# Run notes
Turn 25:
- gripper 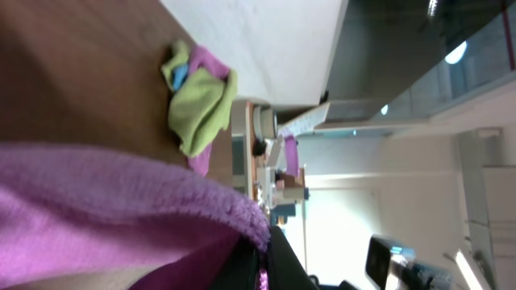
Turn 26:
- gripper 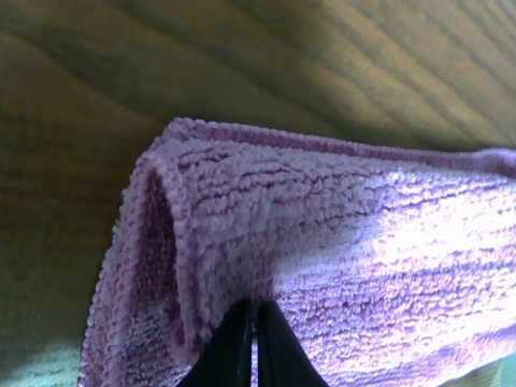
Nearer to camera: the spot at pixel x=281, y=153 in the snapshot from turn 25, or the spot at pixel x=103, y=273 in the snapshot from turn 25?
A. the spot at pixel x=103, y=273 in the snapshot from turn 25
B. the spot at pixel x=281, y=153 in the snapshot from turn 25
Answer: A
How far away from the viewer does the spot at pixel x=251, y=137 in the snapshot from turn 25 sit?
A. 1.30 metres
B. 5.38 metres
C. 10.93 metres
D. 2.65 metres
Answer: A
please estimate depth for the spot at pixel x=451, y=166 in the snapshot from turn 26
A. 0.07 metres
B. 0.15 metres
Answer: B
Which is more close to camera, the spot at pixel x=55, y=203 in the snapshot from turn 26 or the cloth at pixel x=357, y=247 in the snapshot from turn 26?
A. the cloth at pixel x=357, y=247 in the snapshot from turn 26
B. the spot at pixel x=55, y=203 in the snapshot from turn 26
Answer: B
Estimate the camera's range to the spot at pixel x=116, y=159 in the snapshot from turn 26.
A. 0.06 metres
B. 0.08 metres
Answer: B
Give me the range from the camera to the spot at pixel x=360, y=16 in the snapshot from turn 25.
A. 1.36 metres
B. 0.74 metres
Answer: B
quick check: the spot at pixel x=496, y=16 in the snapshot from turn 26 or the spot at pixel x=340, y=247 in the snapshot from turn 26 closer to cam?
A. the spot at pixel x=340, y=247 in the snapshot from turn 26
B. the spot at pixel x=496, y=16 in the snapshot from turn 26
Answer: A
